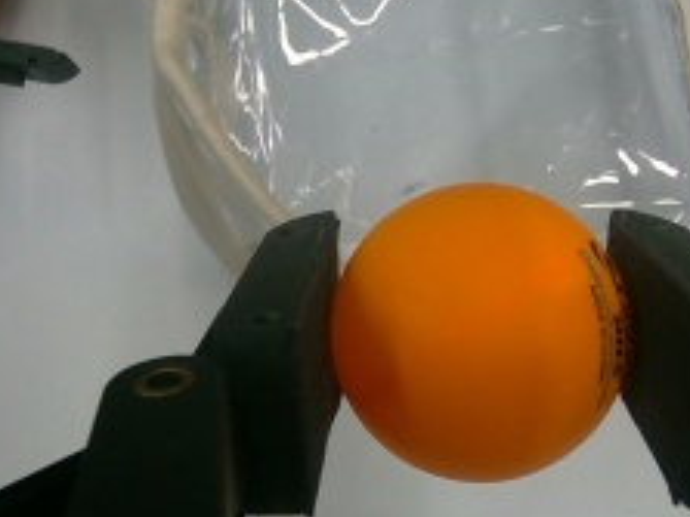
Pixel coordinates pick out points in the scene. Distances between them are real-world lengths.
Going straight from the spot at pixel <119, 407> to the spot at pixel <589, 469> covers 11 in.
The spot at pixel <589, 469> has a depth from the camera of 12 in.
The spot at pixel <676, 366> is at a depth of 3 in.
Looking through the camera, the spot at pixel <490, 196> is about 4 in away.
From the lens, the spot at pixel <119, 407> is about 3 in away.
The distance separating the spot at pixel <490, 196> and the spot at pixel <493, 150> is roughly 10 in.
